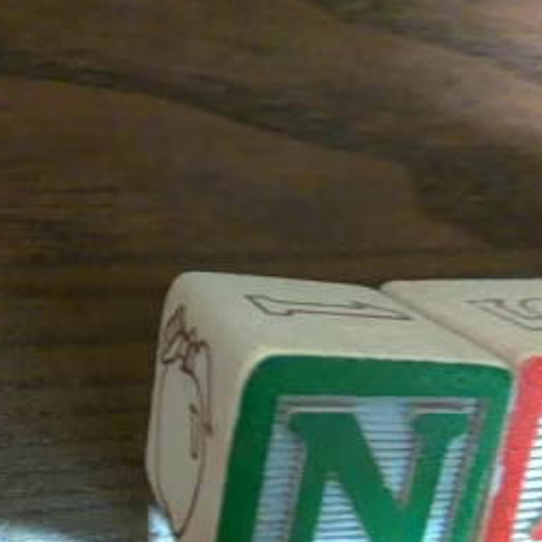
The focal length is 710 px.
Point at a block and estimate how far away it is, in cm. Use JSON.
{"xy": [329, 410], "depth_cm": 6.8}
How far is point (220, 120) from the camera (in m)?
0.085
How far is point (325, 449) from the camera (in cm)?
6.9
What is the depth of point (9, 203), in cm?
8.2
